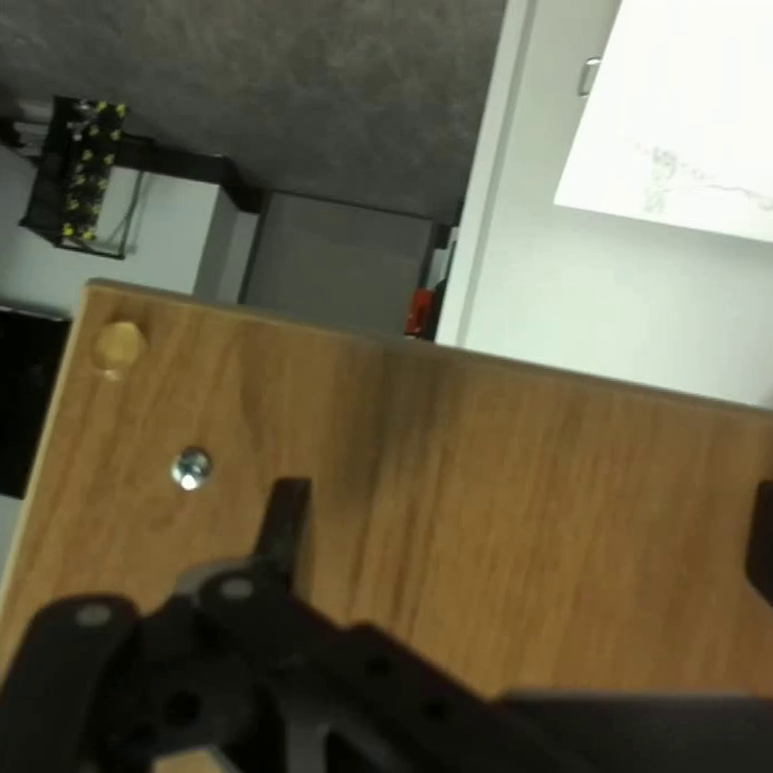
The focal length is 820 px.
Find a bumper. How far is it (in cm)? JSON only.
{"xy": [118, 346], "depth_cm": 18.7}
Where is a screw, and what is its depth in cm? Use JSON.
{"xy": [192, 468], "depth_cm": 18.3}
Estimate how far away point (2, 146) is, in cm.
417.8
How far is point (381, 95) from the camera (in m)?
3.112
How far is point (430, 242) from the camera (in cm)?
439.7
